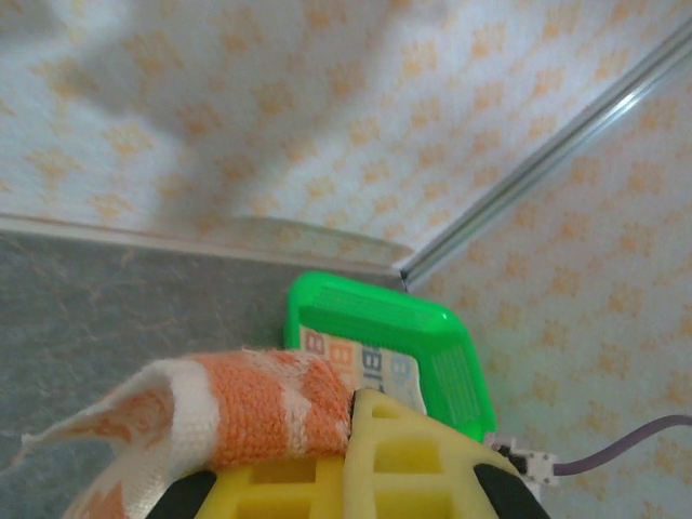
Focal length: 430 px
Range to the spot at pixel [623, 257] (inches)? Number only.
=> 25.4
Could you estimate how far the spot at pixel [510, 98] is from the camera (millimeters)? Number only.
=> 628
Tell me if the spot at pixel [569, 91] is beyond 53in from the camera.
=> no
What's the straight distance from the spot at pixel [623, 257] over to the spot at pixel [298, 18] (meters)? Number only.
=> 0.575
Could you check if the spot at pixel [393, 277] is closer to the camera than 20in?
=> no
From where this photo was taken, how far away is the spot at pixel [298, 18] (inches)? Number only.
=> 17.9
